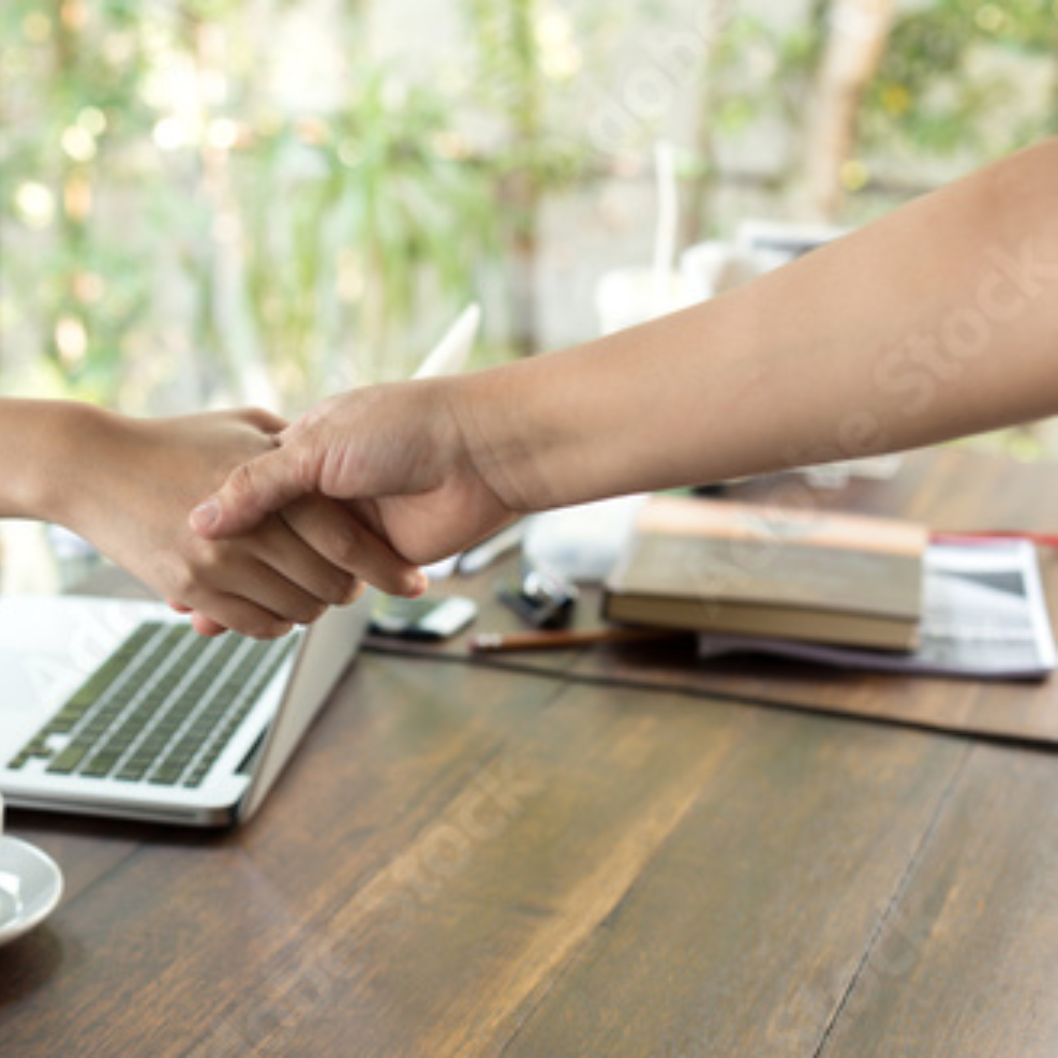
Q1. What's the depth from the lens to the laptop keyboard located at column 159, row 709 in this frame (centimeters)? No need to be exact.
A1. 153

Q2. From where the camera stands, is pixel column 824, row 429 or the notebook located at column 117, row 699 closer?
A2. pixel column 824, row 429

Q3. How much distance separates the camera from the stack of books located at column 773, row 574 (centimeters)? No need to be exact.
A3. 172

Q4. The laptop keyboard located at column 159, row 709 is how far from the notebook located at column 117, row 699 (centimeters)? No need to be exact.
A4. 3

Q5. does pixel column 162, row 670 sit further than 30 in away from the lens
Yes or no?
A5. yes

